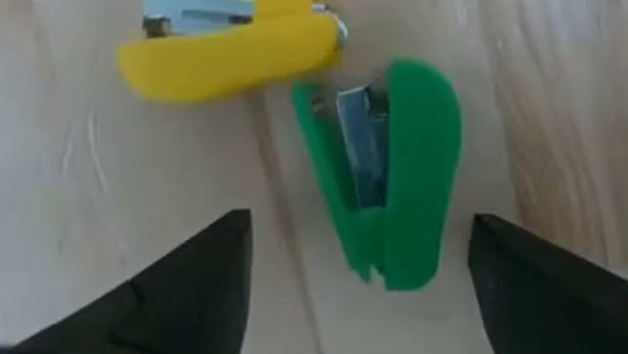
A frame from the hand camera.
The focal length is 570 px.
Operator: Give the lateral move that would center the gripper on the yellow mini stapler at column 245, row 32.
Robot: Left 2.2 cm
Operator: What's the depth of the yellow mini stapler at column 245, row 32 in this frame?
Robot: 9.7 cm
